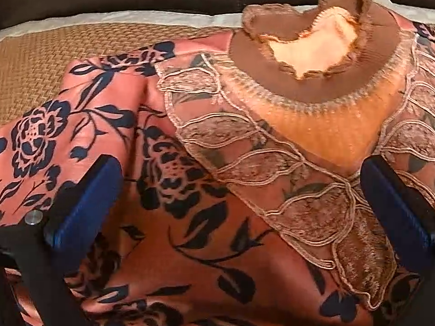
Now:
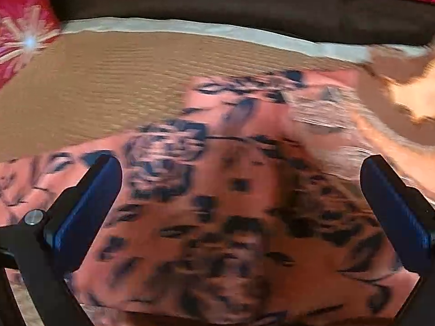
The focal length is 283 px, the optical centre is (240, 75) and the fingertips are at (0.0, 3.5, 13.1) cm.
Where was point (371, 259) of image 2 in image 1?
[210, 234]
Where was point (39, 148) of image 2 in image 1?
out of view
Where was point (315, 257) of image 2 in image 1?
[160, 230]
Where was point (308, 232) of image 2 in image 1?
[155, 203]
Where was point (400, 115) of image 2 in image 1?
[279, 73]
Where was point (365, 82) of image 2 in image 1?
[241, 43]
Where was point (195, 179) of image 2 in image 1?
[53, 152]
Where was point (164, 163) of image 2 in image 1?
[35, 141]
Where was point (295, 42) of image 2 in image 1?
[187, 17]
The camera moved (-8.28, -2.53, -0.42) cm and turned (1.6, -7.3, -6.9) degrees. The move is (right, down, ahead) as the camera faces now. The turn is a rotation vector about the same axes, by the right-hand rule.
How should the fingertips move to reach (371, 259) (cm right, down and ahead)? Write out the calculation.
Match in image 1: (210, 234)
Lens distortion: too large to triangulate
Depth ≈ 12.5 cm
Right of the camera ≈ 7.6 cm
Down from the camera ≈ 10.7 cm
Offset = (right, down, depth) - fingertips = (7.6, 10.7, 12.5) - (0.0, 3.5, 13.1) = (7.6, 7.2, -0.6) cm
Between the fingers? no
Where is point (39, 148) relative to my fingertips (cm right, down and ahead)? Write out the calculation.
Match in image 1: out of view, so can't triangulate
Depth ≈ 22.3 cm
Right of the camera ≈ -20.2 cm
Down from the camera ≈ 7.4 cm
Offset = (right, down, depth) - fingertips = (-20.2, 7.4, 22.3) - (0.0, 3.5, 13.1) = (-20.2, 3.9, 9.2) cm
Between the fingers? no
